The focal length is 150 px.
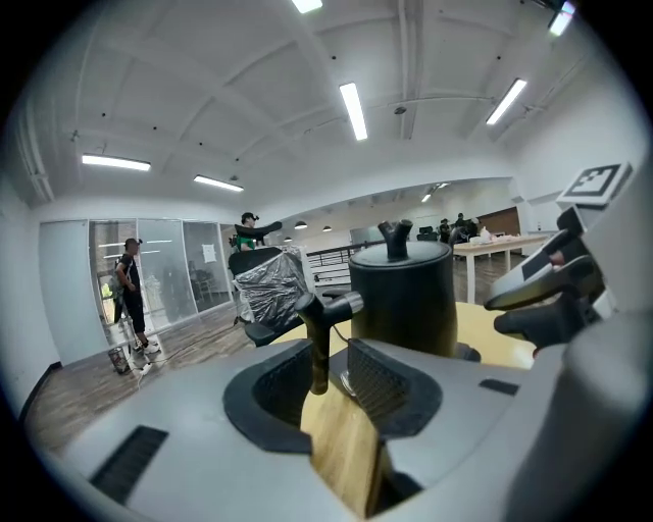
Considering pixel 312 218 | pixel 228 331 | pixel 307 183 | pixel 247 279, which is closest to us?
pixel 247 279

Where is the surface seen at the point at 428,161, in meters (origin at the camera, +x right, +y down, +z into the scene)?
(2.355, -2.374, 2.896)

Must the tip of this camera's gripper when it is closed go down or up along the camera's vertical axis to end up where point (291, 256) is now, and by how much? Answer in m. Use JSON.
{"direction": "up", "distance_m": 0.091}

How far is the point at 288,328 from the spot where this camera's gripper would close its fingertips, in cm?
94.9

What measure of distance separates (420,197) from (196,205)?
7372 millimetres

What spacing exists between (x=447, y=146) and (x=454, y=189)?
7.733 ft

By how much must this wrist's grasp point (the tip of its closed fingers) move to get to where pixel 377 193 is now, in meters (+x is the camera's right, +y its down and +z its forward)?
(1.167, -1.715, 3.355)

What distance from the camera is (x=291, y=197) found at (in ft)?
13.778

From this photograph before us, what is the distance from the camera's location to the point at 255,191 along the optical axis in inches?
178.72

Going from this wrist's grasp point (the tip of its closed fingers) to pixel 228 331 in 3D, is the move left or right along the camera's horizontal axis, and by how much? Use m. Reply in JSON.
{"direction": "left", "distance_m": 1.600}

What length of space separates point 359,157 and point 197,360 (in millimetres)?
4892

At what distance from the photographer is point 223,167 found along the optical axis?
335.7cm

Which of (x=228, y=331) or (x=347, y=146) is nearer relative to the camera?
(x=228, y=331)

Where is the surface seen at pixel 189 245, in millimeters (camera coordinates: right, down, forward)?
(-3554, -418, 3136)

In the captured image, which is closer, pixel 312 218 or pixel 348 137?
pixel 348 137

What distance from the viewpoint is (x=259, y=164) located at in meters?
3.673

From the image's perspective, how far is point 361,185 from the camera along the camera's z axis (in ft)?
11.576

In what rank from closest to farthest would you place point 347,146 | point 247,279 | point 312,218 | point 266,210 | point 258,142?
point 247,279 < point 258,142 < point 347,146 < point 266,210 < point 312,218

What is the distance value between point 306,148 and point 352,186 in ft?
5.105

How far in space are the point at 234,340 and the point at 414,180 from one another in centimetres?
464.4

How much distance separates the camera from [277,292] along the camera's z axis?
95.2 centimetres

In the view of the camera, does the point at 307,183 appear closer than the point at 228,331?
No

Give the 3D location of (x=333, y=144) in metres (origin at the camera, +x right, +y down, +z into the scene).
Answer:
(0.117, -2.994, 3.366)

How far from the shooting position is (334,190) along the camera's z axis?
3772mm

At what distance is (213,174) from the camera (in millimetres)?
3451

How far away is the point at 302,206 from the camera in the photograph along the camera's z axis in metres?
4.148

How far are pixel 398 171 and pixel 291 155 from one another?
2.777 m
